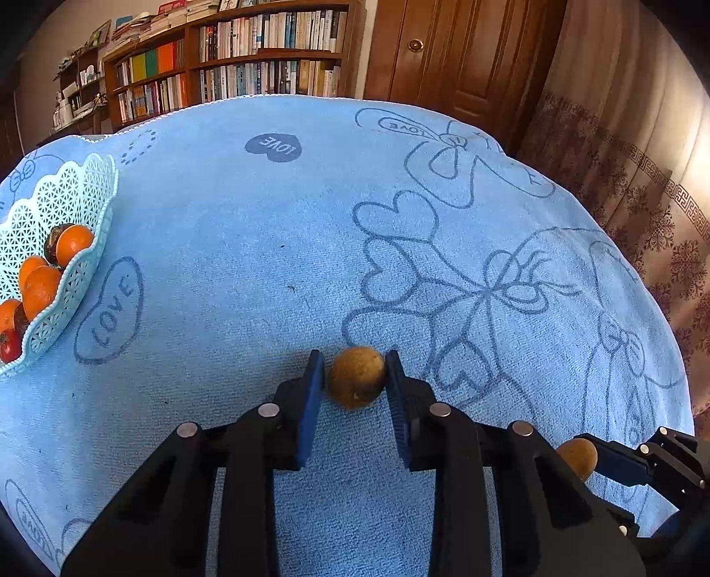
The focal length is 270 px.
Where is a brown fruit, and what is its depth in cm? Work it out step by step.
Location: (356, 377)
Edge pixels: (356, 346), (356, 409)
Size in pixels = 409 − 346 = 63 px
Physical size ≈ 2.7 cm
Depth = focal length × physical size / size in pixels = 270 × 2.7 / 63 = 11.6 cm
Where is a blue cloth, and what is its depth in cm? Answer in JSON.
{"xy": [266, 231], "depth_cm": 17.8}
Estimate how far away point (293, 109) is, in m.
0.32
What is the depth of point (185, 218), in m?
0.18
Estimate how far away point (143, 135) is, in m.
0.26
